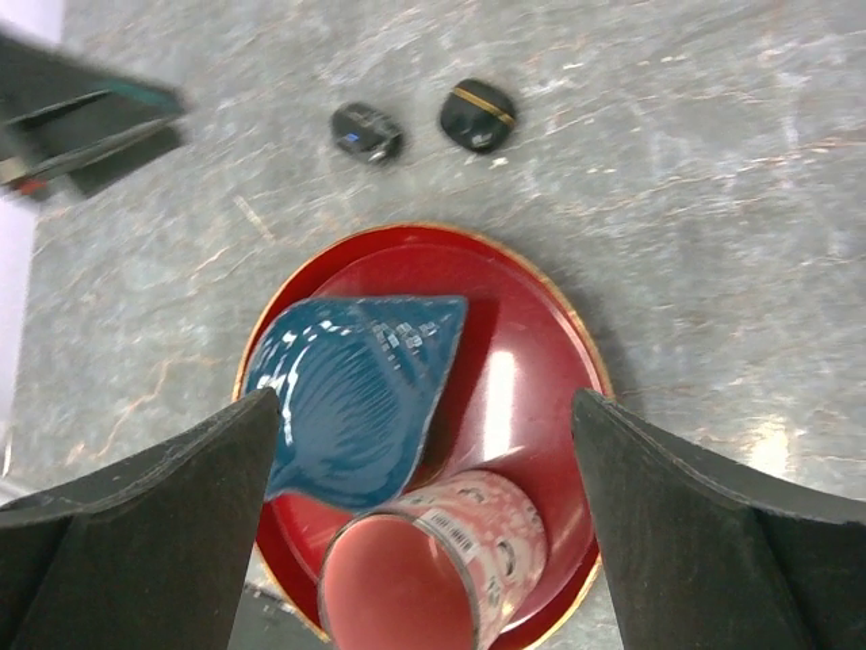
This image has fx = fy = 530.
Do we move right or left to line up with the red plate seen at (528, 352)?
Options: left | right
right

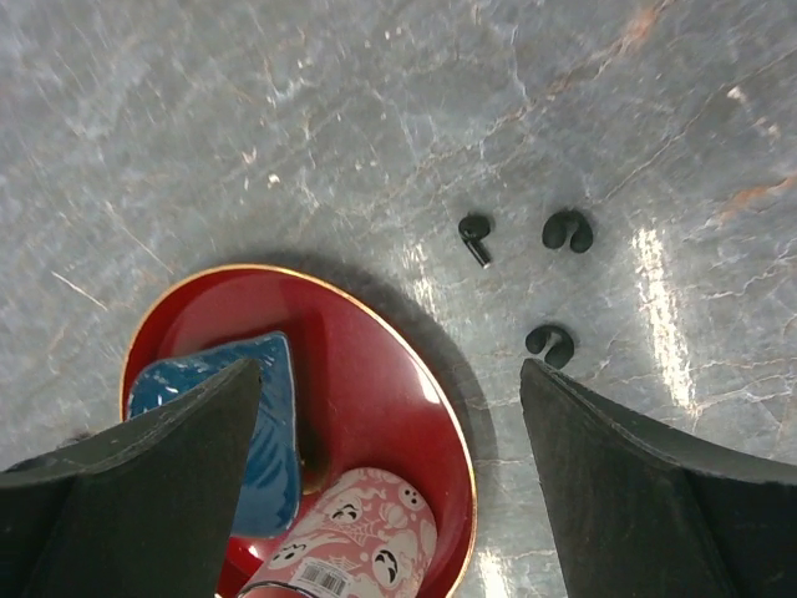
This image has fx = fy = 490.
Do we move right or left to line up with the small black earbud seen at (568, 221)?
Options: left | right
right

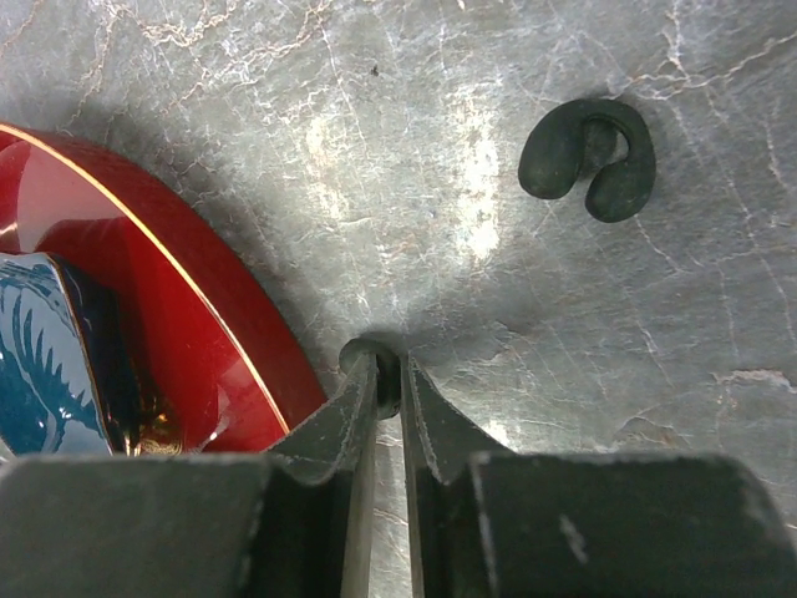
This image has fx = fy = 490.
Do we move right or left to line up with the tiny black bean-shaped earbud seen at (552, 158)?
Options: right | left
right

